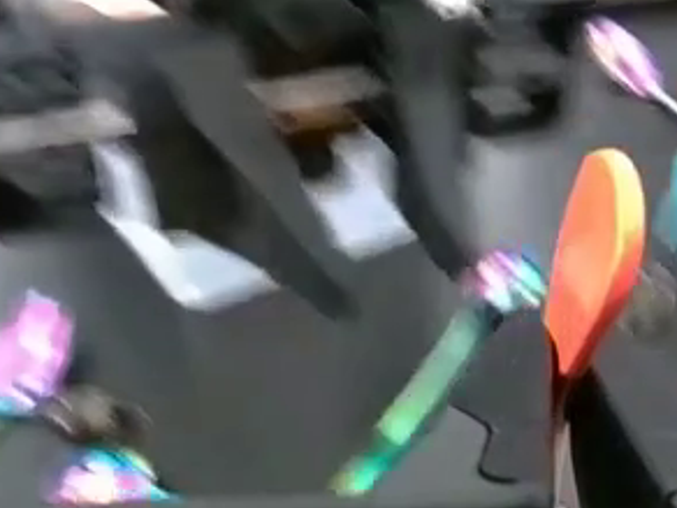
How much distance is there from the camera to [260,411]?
0.449 m

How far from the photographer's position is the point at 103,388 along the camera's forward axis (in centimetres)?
48.2

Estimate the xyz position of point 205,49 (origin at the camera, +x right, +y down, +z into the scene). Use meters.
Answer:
(-0.032, -0.050, 0.193)

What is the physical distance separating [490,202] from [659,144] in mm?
141

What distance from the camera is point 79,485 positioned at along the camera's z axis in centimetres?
42.6

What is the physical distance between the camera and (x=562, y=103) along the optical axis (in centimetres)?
24.9

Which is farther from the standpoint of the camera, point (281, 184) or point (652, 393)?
point (281, 184)

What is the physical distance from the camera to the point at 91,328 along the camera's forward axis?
518 mm

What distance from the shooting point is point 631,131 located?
1.819 ft

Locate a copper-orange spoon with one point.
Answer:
(592,251)

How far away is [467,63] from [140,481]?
0.299 m

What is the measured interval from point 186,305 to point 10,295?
0.125 metres

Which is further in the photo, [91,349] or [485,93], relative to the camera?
[91,349]

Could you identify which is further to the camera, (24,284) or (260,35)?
(24,284)

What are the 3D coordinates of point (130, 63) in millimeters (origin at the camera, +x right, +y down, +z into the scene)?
(-48, -46, 192)

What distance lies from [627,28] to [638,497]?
668 millimetres

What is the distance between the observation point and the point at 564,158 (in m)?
0.545

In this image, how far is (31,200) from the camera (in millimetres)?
222
